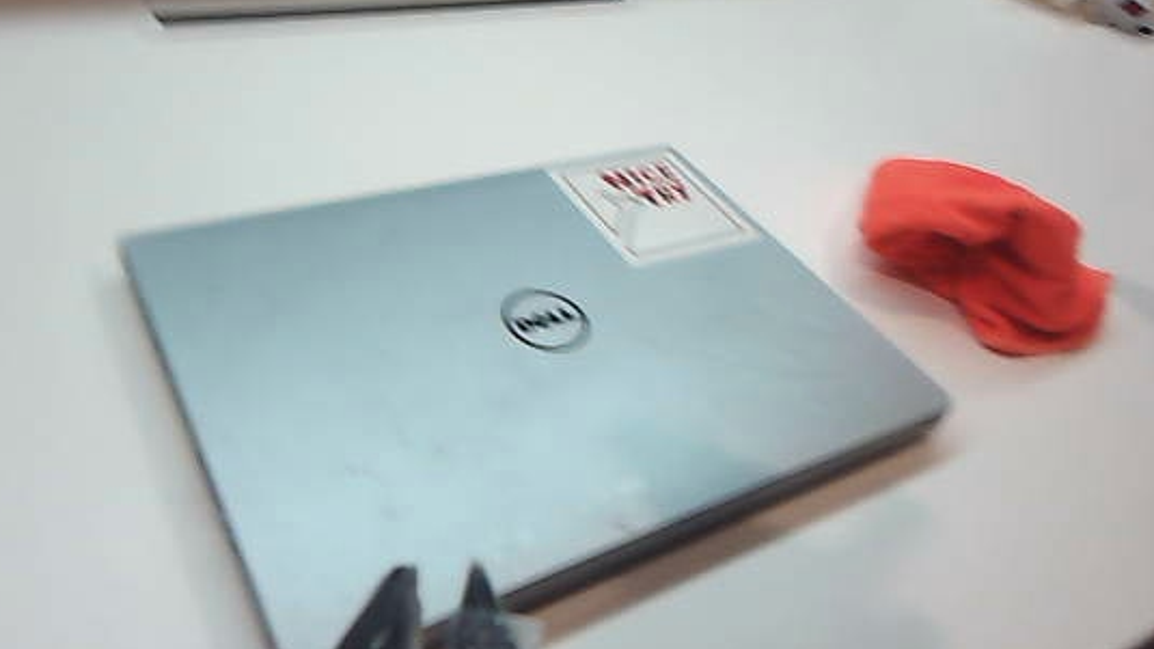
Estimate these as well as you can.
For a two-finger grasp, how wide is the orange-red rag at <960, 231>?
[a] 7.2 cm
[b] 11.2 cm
[a]
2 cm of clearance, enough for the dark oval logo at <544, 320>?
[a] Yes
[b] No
[b]
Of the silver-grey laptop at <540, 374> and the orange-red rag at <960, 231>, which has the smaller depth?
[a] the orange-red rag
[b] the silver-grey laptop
[b]
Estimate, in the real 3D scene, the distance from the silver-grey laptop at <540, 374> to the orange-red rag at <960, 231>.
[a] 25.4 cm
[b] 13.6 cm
[a]
